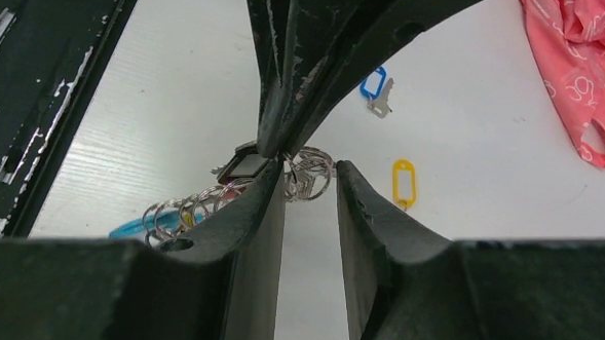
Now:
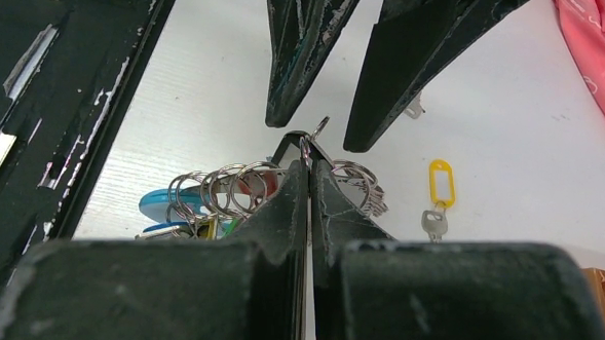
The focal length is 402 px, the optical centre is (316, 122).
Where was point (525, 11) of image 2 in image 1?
[494, 14]
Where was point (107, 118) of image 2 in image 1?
[68, 111]
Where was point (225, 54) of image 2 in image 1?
[194, 47]
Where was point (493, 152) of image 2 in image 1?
[455, 153]
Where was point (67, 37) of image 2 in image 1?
[25, 23]
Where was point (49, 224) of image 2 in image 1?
[4, 220]
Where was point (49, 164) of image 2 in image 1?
[5, 158]
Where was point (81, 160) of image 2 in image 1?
[40, 154]
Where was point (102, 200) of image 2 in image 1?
[61, 196]
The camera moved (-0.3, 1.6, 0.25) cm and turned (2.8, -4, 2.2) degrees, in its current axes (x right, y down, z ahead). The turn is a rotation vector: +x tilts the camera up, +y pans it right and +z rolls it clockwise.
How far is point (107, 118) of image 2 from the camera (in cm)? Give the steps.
In image 1: (68, 111)
Lens distortion: small
Corrected for the turn = (68, 111) rotated by (-2.8, 4, -2.2) degrees = (105, 139)
Disparity in y = 139 - 118 = 21 px
Pixels from centre = 139 - 122 = 17 px
Depth = (focal length × move down - pixels from centre × move ahead) / disparity = (402 × 1.6 - 17 × 0.25) / 21 = (643.2 - 4.25) / 21 = 638.95 / 21 = 30.4 cm
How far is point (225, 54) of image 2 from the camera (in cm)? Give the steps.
In image 1: (194, 47)
Lens distortion: small
Corrected for the turn = (194, 47) rotated by (-2.8, 4, -2.2) degrees = (223, 72)
Disparity in y = 72 - 54 = 18 px
Pixels from centre = 72 - 122 = -50 px
Depth = (focal length × move down - pixels from centre × move ahead) / disparity = (402 × 1.6 - (-50) × 0.25) / 18 = (643.2 - (-12.5)) / 18 = 655.7 / 18 = 36.4 cm
